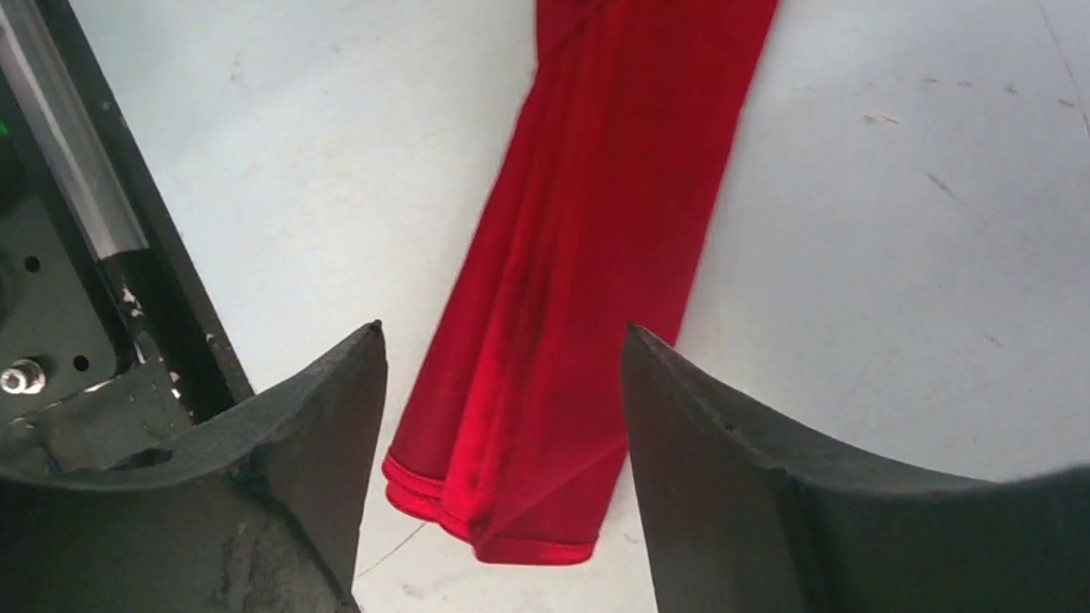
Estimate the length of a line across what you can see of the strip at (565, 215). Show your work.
Real span ≈ 7.3 cm
Opposite edges: (492, 193), (698, 257)
Span in pixels = √((698 − 492)² + (257 − 193)²) = 216 px
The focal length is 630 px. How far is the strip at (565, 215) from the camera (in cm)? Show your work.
Depth = focal length × real span / span in pixels = 630 × 7.3 / 216 = 21.3 cm
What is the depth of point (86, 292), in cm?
22.1
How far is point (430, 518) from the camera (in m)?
0.218
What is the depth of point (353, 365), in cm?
11.5
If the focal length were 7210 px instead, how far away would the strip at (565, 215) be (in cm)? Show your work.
Depth = focal length × real span / span in pixels = 7210 × 7.3 / 216 = 243.7 cm
